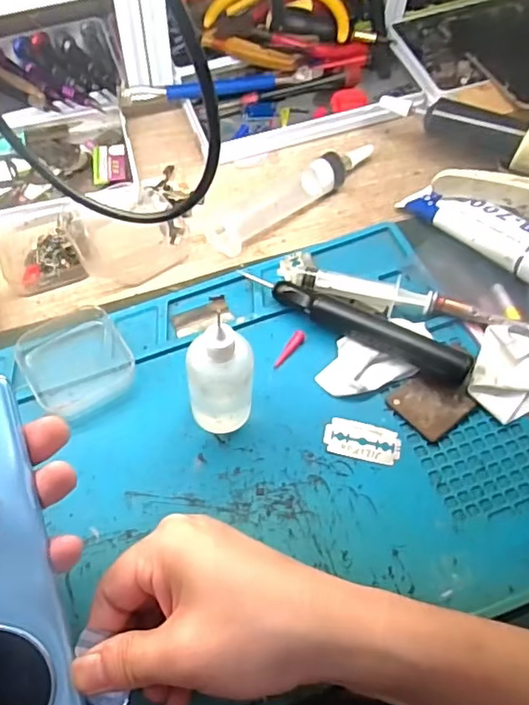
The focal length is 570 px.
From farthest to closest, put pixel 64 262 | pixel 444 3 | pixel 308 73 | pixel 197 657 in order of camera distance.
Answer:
1. pixel 444 3
2. pixel 308 73
3. pixel 64 262
4. pixel 197 657

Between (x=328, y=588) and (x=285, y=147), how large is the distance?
0.352 m

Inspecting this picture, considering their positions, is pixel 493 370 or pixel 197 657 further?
pixel 493 370

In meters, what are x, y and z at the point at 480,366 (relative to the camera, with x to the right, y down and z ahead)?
(0.126, 0.011, 0.356)

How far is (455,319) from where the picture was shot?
380 mm

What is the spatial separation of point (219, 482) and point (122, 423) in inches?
2.76

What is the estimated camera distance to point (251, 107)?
1.595 feet

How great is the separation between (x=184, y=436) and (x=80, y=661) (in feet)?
0.456

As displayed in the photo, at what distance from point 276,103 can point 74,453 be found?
334mm

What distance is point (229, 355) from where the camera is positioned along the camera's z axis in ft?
0.923

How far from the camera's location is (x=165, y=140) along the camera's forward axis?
0.470 meters

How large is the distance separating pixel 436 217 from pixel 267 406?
0.590ft

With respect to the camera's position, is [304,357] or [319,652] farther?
[304,357]

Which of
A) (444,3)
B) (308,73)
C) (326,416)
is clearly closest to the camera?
(326,416)

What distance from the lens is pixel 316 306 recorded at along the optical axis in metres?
0.359

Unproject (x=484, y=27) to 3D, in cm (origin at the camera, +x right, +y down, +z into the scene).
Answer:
(17.8, -26.7, 53.7)

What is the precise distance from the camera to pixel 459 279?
40.0cm

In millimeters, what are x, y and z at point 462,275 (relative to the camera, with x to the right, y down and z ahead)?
(127, -48, 401)

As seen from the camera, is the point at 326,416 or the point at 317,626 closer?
the point at 317,626

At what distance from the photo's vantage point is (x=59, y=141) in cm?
46.6

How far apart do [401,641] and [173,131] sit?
1.344 feet

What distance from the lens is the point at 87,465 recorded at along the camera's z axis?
0.316m

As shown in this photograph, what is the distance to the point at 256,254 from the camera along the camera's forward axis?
41.6 centimetres
